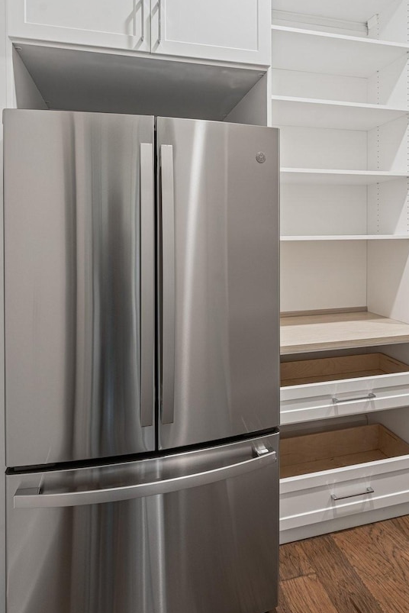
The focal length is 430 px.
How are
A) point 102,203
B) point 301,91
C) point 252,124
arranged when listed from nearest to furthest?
point 102,203, point 252,124, point 301,91

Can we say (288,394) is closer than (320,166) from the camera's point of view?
Yes

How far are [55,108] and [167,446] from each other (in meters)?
1.40

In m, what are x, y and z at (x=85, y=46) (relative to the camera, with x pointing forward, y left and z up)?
(1.27, 0.36, 0.79)

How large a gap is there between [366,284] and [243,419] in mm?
1477

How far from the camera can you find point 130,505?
4.04 ft

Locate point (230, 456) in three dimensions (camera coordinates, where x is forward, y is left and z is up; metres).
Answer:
(1.36, -0.08, -0.47)

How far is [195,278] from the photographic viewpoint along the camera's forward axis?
1255 millimetres

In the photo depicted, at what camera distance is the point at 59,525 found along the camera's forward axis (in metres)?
1.19

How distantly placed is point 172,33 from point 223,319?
0.92 m

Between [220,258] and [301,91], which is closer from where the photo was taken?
[220,258]

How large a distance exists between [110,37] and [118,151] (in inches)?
17.0

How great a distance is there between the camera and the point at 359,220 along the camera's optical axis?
8.03 feet

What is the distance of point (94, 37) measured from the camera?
4.15ft

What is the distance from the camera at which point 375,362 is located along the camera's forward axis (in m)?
2.34

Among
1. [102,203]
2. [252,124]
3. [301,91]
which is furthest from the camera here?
[301,91]

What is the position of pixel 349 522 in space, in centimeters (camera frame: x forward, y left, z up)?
(196, -65, -96)

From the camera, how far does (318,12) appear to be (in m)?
2.18

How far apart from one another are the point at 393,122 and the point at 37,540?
2.36 metres

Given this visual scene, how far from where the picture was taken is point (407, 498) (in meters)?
2.00

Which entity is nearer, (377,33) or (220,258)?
(220,258)

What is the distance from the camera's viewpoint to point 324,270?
95.0 inches

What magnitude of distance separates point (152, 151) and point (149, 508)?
1.01 m
